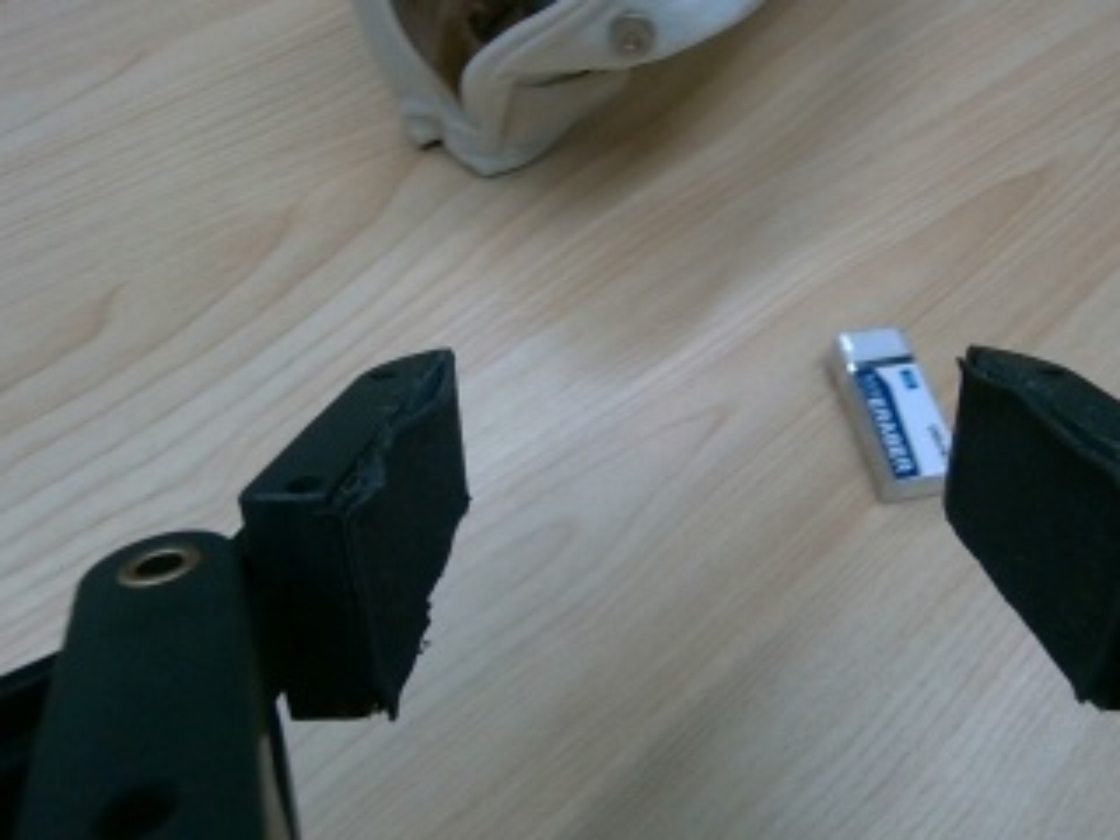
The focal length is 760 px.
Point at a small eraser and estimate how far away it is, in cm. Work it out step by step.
Pixel: (890, 411)
Endpoints: (855, 426), (931, 397)
Apparent size = √((931 − 855)² + (426 − 397)²) = 81 px
Physical size ≈ 1.9 cm
Distance = focal length × physical size ÷ apparent size = 760 × 1.9 ÷ 81 = 17.8 cm
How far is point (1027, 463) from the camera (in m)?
0.09
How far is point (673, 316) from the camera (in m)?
0.20
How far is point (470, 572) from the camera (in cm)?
16.4
